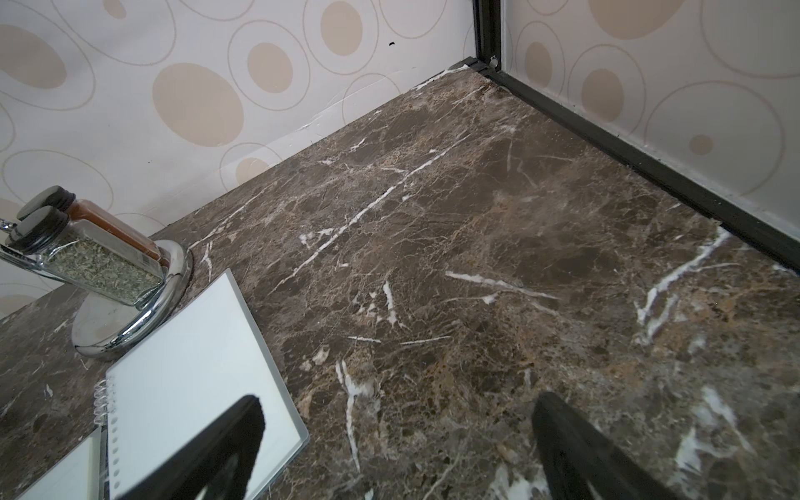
**Fingertips to the labelled bottle at [76, 251]: how far?
[A] 91 mm [B] 176 mm [C] 47 mm [D] 340 mm**
[D] 340 mm

